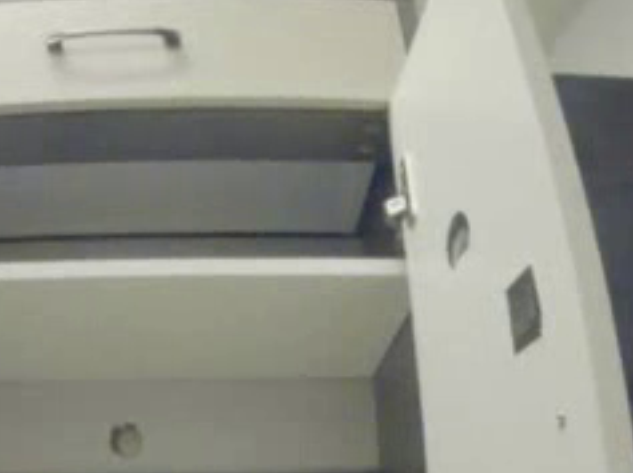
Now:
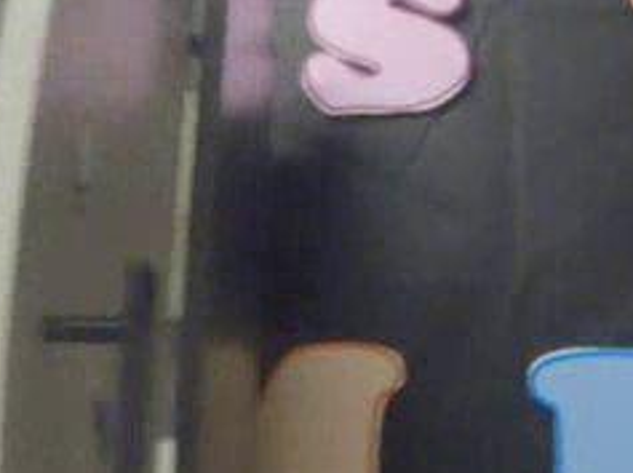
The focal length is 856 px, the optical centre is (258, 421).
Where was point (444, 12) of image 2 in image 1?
hidden
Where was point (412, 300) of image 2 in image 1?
hidden
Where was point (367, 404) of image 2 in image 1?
out of view
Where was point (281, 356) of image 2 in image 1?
out of view
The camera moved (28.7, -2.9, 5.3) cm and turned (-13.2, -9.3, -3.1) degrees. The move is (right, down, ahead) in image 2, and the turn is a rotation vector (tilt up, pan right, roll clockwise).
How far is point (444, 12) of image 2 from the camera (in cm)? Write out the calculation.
In image 1: hidden, so can't triangulate
Depth by eye: about 86.8 cm
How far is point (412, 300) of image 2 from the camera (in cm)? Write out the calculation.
In image 1: hidden, so can't triangulate
Depth by eye: about 86.6 cm
